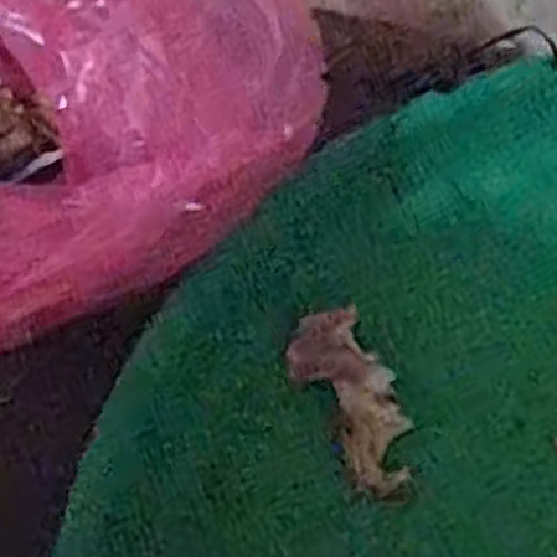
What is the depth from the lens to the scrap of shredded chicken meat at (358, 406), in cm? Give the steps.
Edges: (303, 316), (405, 488)
Actual size across the view ≈ 8.5 cm
Size in the image = √((405 - 303)² + (488 - 316)²) = 200 px
Focal length ≈ 980 px
Distance from the camera = focal length × actual size / size in the image = 980 × 8.5 / 200 = 41.6 cm
